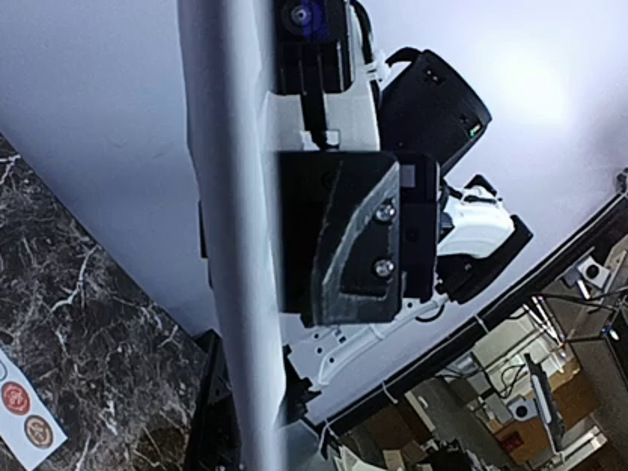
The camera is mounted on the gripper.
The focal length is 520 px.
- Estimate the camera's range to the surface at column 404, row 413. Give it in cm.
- 366.1 centimetres
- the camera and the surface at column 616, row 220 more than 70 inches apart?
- No
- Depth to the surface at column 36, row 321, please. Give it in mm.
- 477 millimetres
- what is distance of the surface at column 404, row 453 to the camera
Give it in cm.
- 363.8 centimetres
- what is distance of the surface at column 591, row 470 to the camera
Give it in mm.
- 4569 millimetres
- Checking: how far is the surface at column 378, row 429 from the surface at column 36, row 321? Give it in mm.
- 3550 millimetres
